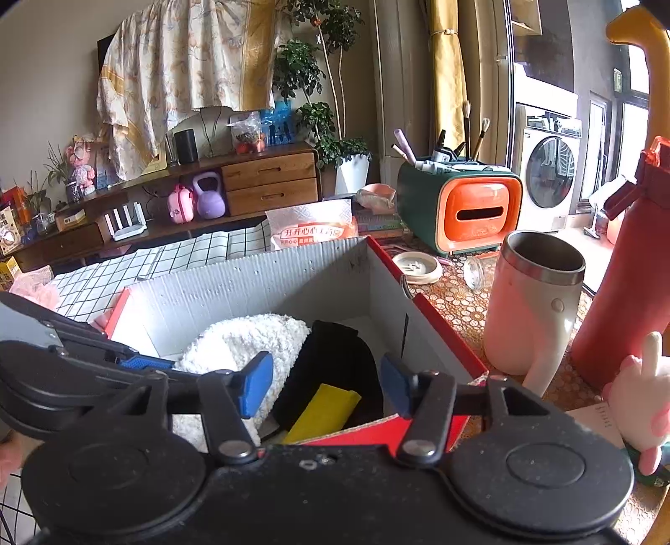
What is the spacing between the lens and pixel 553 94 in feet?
4.097

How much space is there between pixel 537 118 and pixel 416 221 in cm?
158.2

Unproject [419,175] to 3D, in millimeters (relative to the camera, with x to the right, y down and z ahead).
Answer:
(145, -175, 463)

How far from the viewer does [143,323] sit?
31.2cm

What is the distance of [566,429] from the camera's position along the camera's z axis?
0.052 m

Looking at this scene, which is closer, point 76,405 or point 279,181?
point 76,405

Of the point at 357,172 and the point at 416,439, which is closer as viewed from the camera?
the point at 416,439

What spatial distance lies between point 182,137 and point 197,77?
386 mm

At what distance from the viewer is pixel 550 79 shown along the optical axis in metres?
1.351

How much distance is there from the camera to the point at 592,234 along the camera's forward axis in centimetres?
171.5

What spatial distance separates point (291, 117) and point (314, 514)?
6.581ft

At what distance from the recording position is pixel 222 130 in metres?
1.716

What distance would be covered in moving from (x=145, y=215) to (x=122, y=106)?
739 millimetres

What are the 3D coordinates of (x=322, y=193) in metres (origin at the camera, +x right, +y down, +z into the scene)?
(-0.038, -0.524, 1.739)

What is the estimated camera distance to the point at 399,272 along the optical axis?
273mm

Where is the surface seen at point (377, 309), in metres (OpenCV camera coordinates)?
(0.054, 0.027, 0.345)

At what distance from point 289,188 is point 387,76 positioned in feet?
2.764

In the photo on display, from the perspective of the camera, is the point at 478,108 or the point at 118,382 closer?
the point at 118,382

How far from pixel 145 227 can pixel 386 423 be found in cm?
199.3

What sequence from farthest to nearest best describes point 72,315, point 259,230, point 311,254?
1. point 259,230
2. point 72,315
3. point 311,254

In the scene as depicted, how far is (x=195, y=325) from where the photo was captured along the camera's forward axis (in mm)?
335

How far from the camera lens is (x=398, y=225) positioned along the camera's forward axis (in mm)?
543

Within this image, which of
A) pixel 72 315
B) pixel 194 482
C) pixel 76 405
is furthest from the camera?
pixel 72 315
